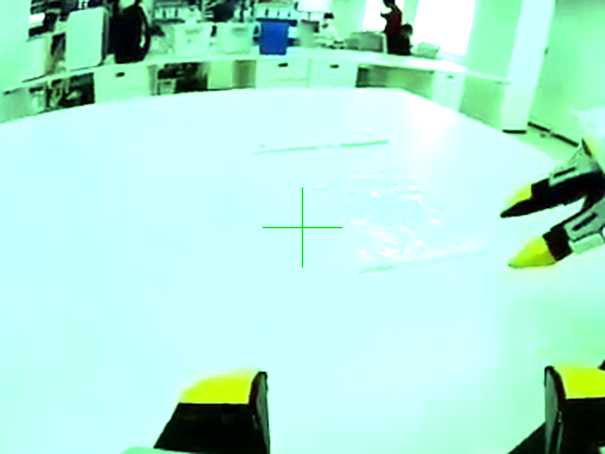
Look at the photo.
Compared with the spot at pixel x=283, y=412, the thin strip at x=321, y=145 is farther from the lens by 45.4 centimeters.
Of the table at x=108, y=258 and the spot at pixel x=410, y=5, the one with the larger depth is the spot at pixel x=410, y=5.
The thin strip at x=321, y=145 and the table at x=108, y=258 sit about 45.0 centimeters from each other.
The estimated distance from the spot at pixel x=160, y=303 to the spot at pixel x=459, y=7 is 588.7 centimeters.
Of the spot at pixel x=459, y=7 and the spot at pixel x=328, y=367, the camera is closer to the spot at pixel x=328, y=367.
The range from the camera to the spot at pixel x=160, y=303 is 30.2 centimeters.
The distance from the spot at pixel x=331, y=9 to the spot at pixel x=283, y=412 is 633.4 centimeters.
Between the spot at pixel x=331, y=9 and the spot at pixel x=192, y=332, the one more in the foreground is the spot at pixel x=192, y=332.
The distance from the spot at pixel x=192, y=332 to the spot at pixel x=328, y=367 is 11.4 centimeters.
